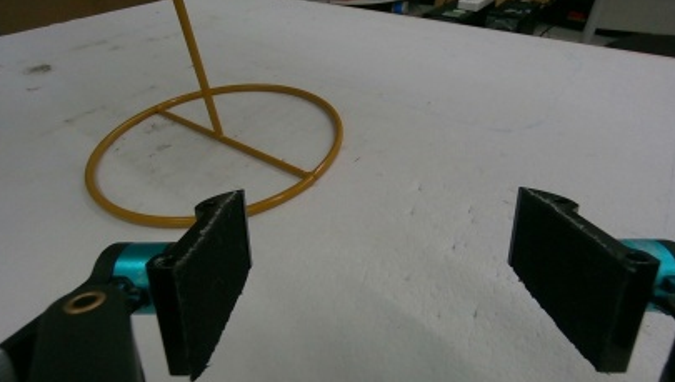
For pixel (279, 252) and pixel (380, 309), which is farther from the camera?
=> pixel (279, 252)
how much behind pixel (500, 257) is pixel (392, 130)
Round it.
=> ~8 centimetres
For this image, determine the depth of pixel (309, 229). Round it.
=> ~17 centimetres
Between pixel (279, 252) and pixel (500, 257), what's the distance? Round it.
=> ~10 centimetres
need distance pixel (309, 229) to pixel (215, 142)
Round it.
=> ~11 centimetres
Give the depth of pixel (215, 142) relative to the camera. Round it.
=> ~24 centimetres
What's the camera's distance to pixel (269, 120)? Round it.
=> ~26 centimetres
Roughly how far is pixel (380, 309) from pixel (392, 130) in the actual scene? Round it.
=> ~13 centimetres
